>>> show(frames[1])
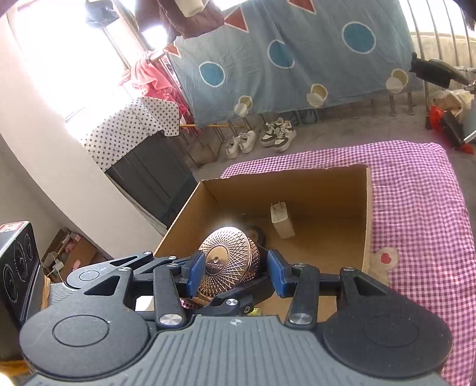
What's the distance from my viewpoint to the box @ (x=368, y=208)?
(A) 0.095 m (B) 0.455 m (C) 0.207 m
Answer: (C) 0.207 m
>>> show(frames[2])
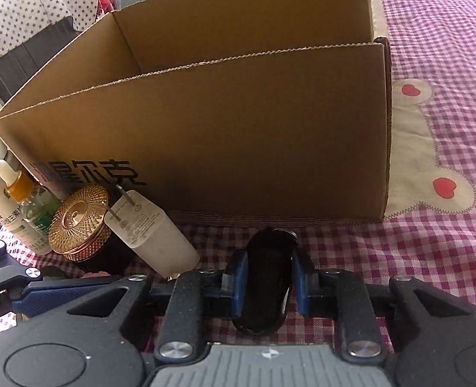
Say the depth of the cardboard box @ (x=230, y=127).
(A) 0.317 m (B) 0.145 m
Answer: (B) 0.145 m
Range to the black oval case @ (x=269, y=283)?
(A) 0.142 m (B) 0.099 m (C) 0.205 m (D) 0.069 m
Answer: (A) 0.142 m
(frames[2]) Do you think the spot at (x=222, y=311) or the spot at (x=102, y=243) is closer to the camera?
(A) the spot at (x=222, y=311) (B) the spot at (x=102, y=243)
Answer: (A) the spot at (x=222, y=311)
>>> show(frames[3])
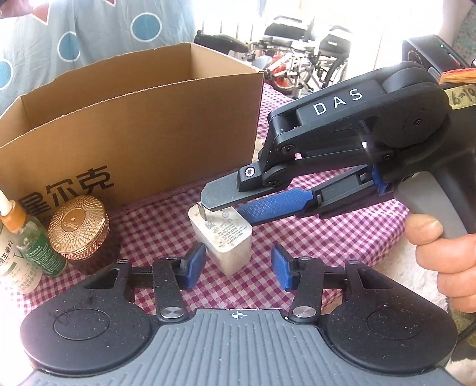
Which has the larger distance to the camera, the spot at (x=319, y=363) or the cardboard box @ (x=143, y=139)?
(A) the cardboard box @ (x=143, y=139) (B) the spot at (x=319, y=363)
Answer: (A) the cardboard box @ (x=143, y=139)
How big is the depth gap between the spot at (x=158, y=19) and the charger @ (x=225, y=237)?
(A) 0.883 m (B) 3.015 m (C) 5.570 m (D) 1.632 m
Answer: (A) 0.883 m
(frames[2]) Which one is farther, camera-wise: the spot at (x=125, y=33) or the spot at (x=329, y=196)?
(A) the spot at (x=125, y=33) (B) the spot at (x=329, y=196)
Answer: (A) the spot at (x=125, y=33)
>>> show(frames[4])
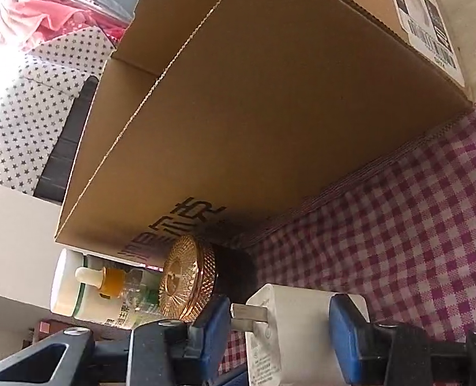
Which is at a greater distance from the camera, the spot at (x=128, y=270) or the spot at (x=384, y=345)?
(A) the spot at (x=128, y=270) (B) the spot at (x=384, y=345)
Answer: (A) the spot at (x=128, y=270)
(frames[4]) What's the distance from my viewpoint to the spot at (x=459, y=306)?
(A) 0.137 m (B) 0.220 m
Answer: (A) 0.137 m
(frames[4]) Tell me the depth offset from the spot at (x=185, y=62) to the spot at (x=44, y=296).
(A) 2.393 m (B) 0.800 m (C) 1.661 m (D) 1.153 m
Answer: (B) 0.800 m
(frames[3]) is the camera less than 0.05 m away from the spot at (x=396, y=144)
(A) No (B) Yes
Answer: (A) No
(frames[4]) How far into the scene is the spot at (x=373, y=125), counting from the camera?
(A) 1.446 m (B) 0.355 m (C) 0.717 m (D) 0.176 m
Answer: (D) 0.176 m
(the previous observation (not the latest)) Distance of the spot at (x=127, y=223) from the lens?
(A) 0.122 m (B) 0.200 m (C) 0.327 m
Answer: (B) 0.200 m
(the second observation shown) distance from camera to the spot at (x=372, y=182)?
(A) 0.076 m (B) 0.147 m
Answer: (B) 0.147 m
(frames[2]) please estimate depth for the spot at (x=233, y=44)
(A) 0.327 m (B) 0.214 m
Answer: (A) 0.327 m
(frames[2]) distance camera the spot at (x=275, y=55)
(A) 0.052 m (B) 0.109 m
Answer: (B) 0.109 m
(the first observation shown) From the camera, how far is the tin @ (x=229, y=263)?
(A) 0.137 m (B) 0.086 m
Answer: (A) 0.137 m
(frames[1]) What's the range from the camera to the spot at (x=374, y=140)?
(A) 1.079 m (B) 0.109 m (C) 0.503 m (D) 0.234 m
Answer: (A) 1.079 m
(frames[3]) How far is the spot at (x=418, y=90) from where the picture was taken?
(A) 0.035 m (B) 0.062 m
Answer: (B) 0.062 m
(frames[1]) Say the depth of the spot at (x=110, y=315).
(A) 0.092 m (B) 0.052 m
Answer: (B) 0.052 m
